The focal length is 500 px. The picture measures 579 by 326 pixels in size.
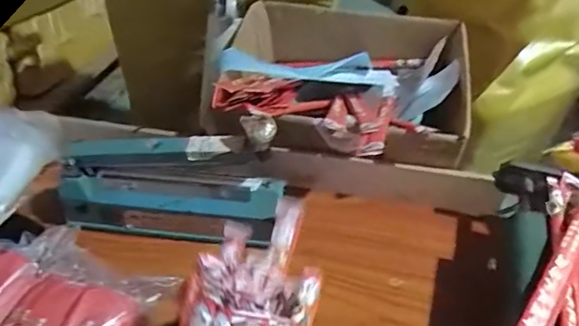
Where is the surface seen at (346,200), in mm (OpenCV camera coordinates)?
(83, 54, 725)

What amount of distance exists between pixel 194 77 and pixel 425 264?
0.601 meters

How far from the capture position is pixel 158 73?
1.099m

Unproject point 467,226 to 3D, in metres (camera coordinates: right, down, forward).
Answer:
(0.244, 0.087, 0.685)

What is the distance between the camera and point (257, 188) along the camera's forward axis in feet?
2.100

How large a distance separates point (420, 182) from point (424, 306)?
167 millimetres

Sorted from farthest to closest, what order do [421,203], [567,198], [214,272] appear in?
[421,203] → [567,198] → [214,272]

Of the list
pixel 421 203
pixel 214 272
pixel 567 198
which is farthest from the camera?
pixel 421 203

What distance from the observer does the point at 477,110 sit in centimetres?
105.9

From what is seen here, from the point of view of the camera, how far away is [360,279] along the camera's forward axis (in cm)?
63.7

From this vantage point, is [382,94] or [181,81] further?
[181,81]

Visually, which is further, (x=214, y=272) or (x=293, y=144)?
(x=293, y=144)

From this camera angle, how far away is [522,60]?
3.322ft

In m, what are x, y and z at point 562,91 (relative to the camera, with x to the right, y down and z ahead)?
(0.627, -0.164, 1.146)

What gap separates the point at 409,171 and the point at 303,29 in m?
0.342

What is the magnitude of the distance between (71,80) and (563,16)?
1.259 metres

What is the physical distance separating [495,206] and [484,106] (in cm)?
44.8

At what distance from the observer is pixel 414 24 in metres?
0.847

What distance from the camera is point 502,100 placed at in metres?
1.060

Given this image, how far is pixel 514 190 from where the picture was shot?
0.623 meters

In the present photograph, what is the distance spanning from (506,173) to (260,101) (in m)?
0.328

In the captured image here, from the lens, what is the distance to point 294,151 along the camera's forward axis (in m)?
0.701

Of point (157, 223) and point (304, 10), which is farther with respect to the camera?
point (304, 10)
